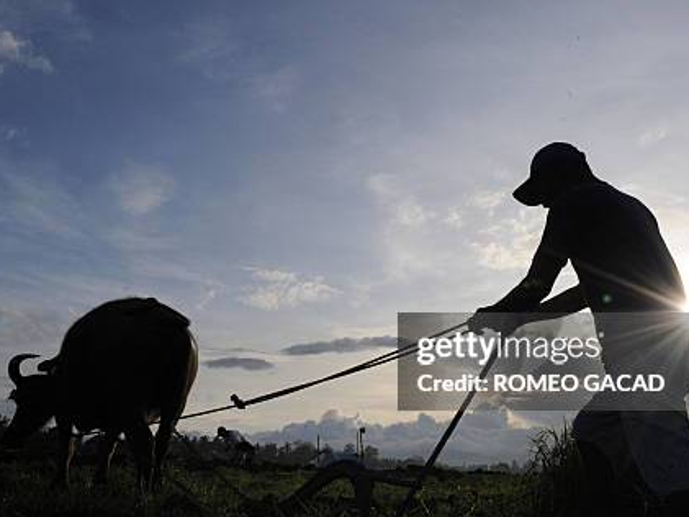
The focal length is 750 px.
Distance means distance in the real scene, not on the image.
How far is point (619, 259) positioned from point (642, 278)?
0.50ft

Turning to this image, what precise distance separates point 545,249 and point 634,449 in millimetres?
1132

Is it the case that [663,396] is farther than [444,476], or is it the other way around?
[444,476]

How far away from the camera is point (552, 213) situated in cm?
425

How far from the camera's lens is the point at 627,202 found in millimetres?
4185

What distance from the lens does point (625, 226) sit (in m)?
4.07

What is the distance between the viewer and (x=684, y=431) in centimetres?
382

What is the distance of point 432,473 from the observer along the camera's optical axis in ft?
49.5

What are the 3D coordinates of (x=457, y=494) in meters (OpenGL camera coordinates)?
(1.47, -3.09, -9.86)

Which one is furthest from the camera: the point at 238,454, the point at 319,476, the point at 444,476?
the point at 238,454

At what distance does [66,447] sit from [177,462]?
6.12 meters

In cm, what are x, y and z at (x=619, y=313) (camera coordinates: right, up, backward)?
(146, -29, -404)

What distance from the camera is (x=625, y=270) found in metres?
4.04

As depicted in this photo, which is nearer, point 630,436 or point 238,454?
point 630,436

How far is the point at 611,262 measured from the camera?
4065mm

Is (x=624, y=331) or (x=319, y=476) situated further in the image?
(x=319, y=476)

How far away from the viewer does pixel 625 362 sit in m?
4.03

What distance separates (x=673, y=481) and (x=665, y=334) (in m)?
0.77

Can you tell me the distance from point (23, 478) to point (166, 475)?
1.89 metres

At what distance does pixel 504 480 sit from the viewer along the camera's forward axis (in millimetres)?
14353

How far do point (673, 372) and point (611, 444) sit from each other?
576mm

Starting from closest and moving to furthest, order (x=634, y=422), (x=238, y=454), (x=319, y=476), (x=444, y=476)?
(x=634, y=422) → (x=319, y=476) → (x=444, y=476) → (x=238, y=454)

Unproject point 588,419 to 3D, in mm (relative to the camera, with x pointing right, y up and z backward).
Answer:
(1391, -922, -4354)
